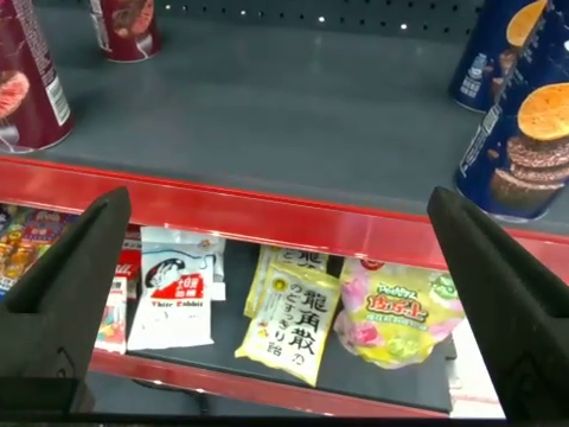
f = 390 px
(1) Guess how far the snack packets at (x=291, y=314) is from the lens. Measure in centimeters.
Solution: 67.3cm
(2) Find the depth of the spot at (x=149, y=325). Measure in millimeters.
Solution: 639mm
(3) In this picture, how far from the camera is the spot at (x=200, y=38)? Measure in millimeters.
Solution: 459mm
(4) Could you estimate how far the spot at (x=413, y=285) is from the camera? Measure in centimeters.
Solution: 55.5cm
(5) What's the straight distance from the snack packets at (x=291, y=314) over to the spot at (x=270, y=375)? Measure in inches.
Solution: 4.1in
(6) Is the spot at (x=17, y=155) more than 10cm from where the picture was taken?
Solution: Yes
